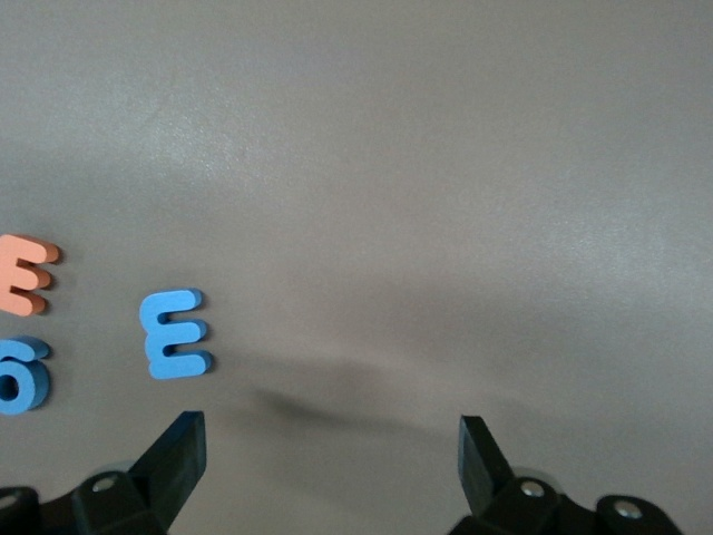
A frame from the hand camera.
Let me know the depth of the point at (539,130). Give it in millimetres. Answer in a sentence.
The point at (539,130) lies at roughly 179 mm from the camera.

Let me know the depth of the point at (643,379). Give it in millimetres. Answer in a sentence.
The point at (643,379) lies at roughly 190 mm from the camera.

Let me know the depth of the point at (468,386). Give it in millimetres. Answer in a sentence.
The point at (468,386) lies at roughly 190 mm from the camera.

